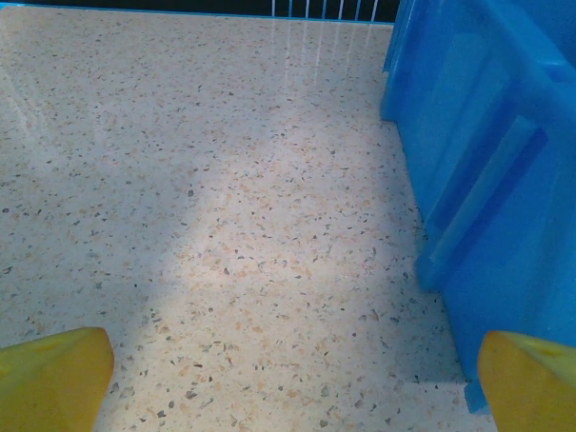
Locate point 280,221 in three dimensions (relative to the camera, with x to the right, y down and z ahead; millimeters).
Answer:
(-4, 3, 205)

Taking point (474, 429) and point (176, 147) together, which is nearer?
point (474, 429)

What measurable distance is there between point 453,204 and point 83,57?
31.4 centimetres

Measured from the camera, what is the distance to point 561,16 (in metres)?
0.24

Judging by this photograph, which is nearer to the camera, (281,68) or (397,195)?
(397,195)

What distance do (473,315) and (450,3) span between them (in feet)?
0.44

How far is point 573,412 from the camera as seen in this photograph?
0.06m

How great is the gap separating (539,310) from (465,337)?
59 mm

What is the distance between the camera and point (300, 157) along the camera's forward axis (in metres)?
0.24

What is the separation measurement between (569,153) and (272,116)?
203mm

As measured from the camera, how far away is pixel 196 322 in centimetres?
16.6

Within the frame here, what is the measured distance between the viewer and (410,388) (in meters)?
0.15

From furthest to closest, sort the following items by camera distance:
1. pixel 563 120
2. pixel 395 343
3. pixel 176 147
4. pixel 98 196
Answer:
pixel 176 147
pixel 98 196
pixel 395 343
pixel 563 120

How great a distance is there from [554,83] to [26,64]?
35.8cm

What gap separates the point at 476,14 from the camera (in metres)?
0.14

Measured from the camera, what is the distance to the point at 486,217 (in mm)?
131

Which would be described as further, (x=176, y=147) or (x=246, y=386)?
(x=176, y=147)

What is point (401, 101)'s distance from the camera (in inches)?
9.84

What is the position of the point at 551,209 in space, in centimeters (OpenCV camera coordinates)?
(6.8, -0.2, 9.5)

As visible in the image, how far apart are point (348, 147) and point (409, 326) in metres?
0.13

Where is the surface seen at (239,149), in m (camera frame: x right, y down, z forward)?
(-0.032, -0.043, 0.242)

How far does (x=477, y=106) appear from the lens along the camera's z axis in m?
0.14

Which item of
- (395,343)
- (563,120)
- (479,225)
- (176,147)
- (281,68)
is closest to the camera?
(563,120)
